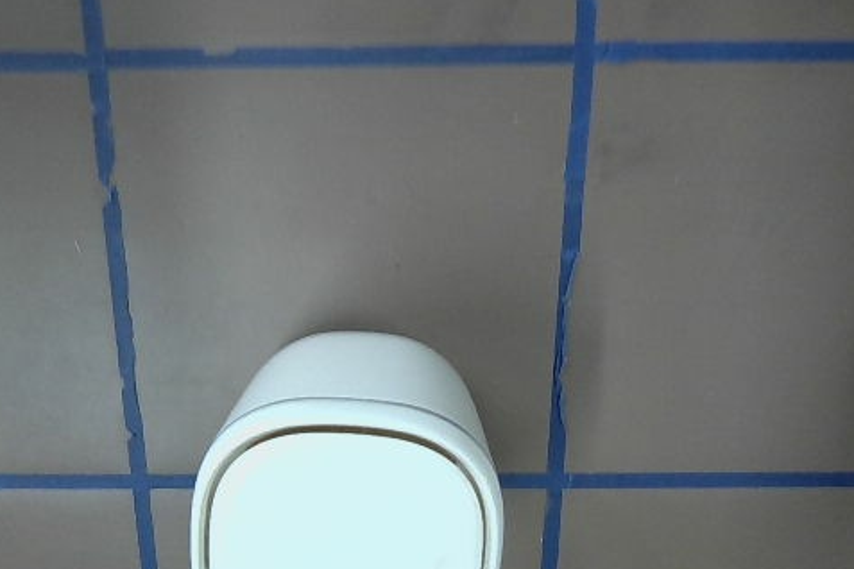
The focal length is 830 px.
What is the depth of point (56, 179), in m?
0.43
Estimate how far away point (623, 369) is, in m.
0.46
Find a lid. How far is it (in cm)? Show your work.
Location: (335, 526)
Endpoints: (203, 546), (483, 566)
Size in pixels = √((483 − 203)² + (566 − 546)²) = 281 px
Physical size ≈ 11.8 cm
Depth = focal length × physical size / size in pixels = 830 × 11.8 / 281 = 34.9 cm
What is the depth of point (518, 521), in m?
0.49
